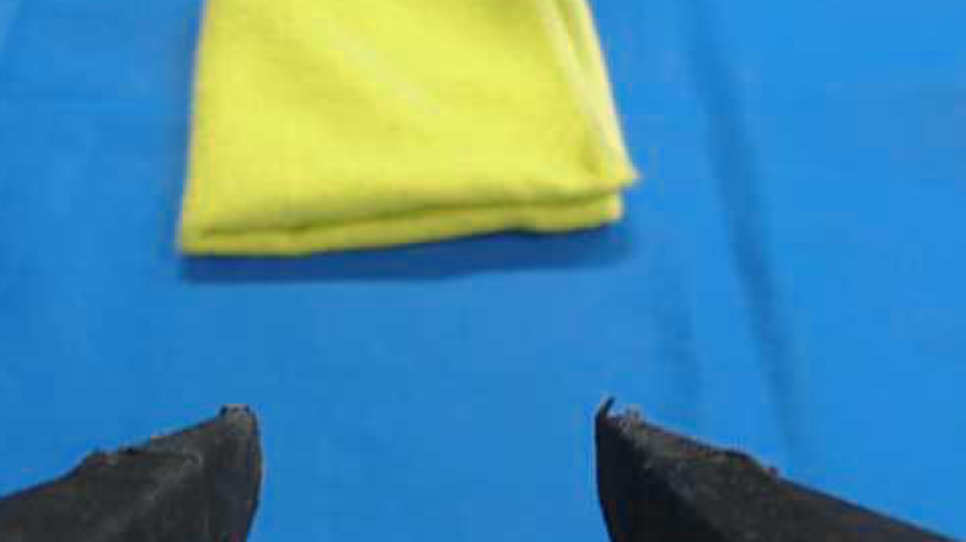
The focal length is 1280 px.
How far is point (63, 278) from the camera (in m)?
0.426
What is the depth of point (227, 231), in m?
0.421
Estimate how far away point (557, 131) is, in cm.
43.3
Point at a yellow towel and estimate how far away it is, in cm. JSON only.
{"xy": [384, 103], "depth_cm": 44.6}
